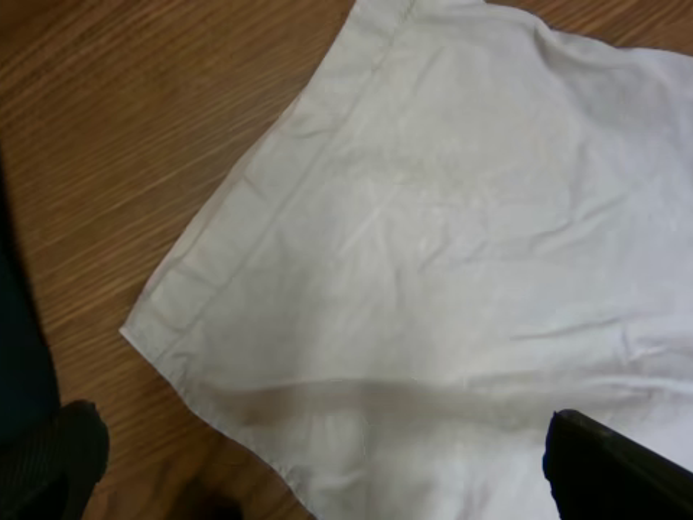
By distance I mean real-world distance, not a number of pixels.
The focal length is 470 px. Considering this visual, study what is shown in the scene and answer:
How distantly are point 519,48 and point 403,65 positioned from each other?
67 millimetres

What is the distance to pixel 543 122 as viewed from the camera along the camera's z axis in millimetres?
267

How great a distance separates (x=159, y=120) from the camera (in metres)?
0.256

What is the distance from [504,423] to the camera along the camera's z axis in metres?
0.252

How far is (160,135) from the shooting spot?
0.255 metres

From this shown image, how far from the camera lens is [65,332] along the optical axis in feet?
0.799

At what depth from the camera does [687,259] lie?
265mm

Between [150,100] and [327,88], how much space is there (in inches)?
3.88

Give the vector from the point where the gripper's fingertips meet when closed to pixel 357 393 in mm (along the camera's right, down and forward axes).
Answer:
(11, 37, 154)

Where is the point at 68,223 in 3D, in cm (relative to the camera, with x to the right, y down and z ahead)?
(-15.2, -2.0, 24.8)

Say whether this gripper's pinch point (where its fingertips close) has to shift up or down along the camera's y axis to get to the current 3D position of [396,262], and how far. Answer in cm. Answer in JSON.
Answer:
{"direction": "up", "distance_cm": 3.3}

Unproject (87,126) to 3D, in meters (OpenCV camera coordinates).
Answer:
(-0.144, -0.074, 0.253)

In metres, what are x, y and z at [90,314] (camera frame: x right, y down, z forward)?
(-0.138, 0.029, 0.245)

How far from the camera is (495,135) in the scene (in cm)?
26.5

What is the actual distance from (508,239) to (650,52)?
137mm

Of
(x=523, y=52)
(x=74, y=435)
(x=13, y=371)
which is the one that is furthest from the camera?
(x=523, y=52)

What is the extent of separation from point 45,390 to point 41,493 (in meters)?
0.194

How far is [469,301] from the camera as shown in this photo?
0.257 metres

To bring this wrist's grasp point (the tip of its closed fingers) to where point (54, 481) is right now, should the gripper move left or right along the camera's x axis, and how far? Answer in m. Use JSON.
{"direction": "left", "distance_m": 0.044}

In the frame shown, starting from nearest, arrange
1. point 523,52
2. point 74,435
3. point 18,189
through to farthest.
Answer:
point 74,435
point 18,189
point 523,52

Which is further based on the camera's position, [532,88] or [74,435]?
[532,88]

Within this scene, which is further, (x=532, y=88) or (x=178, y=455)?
(x=532, y=88)

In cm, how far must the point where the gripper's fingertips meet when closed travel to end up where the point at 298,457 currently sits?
16.7

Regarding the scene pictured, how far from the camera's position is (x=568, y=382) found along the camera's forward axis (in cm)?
25.6

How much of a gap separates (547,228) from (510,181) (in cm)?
3.3

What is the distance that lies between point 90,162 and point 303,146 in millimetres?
118
